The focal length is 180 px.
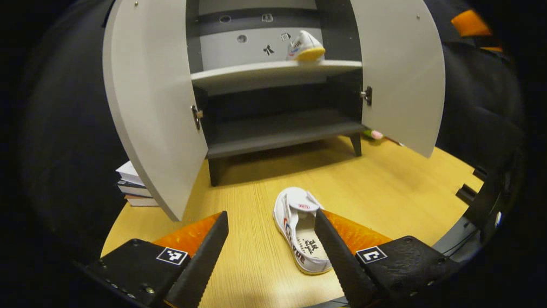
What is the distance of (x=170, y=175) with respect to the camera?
0.204 meters

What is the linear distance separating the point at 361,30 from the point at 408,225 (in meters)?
0.548

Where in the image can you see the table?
(406, 177)

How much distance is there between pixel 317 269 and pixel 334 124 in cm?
42.8

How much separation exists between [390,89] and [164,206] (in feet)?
1.601

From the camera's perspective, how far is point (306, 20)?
0.466 m

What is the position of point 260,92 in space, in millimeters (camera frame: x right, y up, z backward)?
(-49, 257, -599)

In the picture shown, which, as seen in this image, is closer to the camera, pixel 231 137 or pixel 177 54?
pixel 177 54

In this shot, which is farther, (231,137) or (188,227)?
(231,137)

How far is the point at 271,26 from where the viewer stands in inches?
18.31

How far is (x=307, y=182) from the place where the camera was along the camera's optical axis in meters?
0.433

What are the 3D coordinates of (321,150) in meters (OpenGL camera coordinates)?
(0.163, 0.013, -0.577)

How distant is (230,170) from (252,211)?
0.202 m

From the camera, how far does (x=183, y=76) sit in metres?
0.263

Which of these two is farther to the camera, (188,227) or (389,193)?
(389,193)

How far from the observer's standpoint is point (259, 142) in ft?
1.386

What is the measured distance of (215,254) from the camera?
102 mm

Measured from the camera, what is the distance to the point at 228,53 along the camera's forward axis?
0.492 meters
